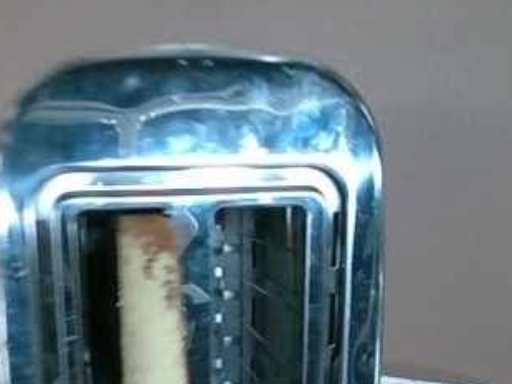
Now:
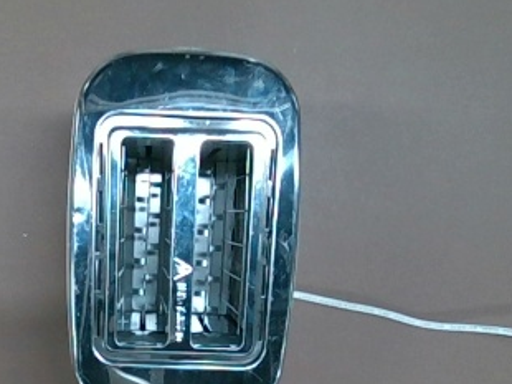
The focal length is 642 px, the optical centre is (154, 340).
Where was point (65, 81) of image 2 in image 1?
out of view
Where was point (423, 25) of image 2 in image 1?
out of view
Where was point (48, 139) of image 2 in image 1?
out of view
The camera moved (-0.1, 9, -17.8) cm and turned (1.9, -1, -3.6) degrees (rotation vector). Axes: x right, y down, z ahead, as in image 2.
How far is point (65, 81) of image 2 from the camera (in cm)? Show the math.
Same point in image 1: out of view, so can't triangulate
Depth ~ 58.0 cm
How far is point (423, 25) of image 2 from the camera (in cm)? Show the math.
Same point in image 1: out of view, so can't triangulate
Depth ~ 57.3 cm
